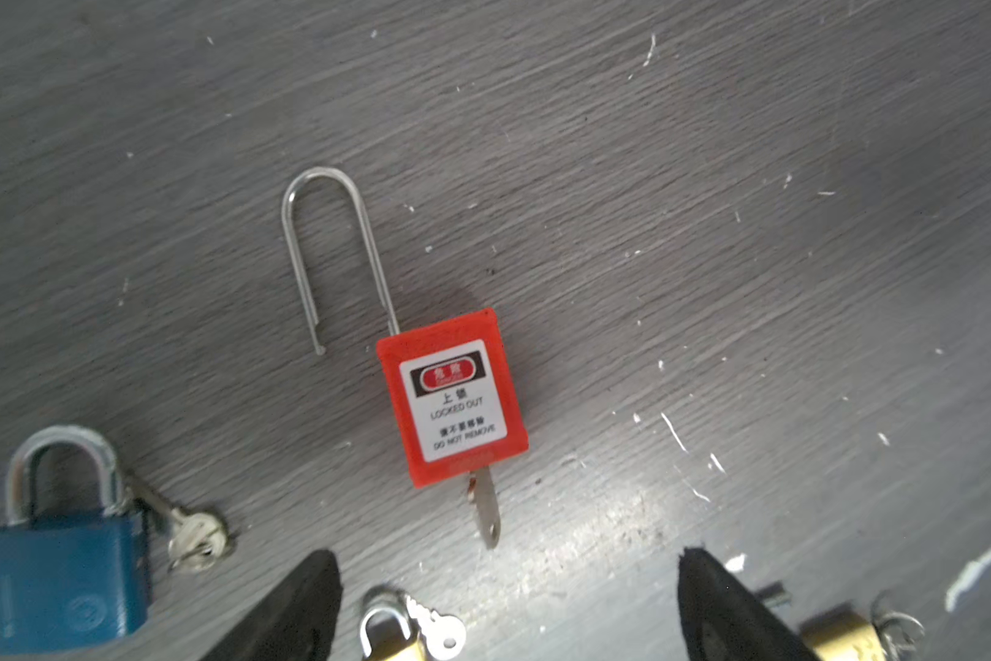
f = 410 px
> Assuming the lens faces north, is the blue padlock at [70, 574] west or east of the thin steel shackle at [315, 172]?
west
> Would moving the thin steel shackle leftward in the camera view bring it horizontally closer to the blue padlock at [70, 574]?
yes
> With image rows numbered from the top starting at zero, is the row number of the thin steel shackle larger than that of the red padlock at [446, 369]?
no
